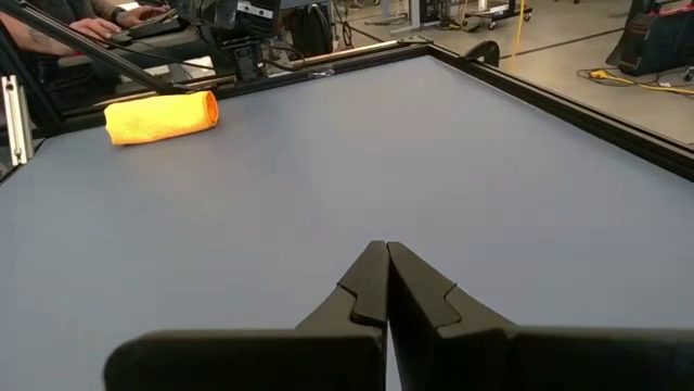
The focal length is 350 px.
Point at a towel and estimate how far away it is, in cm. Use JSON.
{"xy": [148, 120], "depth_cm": 56.4}
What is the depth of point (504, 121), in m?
0.498
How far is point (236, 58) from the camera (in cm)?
68.1
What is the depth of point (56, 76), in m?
0.708
